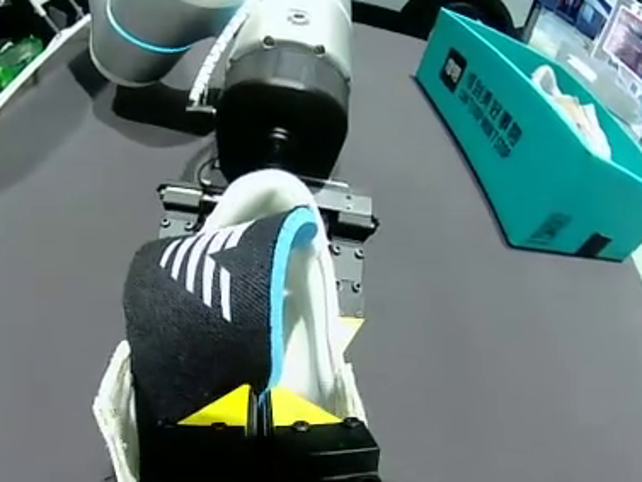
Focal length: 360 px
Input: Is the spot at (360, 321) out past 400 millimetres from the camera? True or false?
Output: False
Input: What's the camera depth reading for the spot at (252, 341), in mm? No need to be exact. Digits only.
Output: 109
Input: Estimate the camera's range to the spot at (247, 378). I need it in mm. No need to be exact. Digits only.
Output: 110
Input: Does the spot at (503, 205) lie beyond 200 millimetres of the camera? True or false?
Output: True
